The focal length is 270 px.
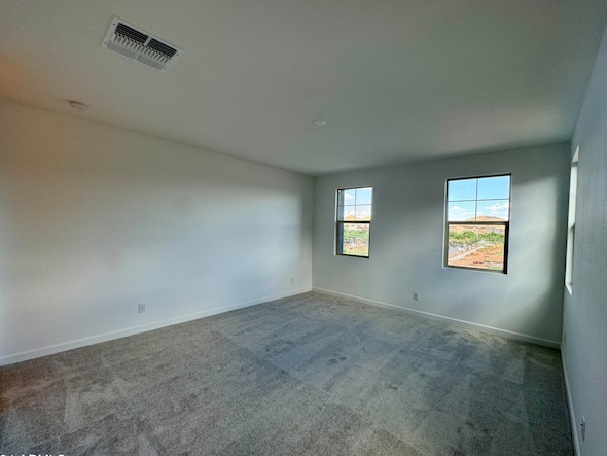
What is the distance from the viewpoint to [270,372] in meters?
2.52

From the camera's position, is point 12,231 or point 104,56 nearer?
point 104,56

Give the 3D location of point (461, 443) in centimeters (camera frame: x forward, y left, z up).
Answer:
(167, -104, -142)

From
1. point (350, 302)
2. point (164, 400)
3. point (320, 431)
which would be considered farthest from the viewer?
point (350, 302)

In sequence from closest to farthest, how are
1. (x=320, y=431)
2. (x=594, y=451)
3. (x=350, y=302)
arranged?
1. (x=594, y=451)
2. (x=320, y=431)
3. (x=350, y=302)

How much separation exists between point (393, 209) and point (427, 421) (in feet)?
10.7

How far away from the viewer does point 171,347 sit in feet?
9.84

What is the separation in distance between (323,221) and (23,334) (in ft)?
14.8

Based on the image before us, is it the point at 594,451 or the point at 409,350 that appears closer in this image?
the point at 594,451

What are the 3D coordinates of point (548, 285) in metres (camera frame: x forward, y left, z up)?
(3.13, -3.01, -0.71)

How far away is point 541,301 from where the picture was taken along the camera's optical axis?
317cm

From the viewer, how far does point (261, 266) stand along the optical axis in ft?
15.9

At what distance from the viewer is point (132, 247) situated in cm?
338

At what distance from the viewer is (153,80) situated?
2155 millimetres

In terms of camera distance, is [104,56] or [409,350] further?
[409,350]

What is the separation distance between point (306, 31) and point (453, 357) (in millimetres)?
3282

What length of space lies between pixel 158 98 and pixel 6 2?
3.37ft

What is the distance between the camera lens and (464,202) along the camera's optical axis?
3860mm

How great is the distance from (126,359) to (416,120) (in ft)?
12.6

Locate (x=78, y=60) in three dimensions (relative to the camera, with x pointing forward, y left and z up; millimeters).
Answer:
(1933, 1557, 1160)

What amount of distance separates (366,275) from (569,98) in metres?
3.52

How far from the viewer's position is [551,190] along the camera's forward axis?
313 centimetres

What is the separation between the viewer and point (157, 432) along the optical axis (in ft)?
5.79
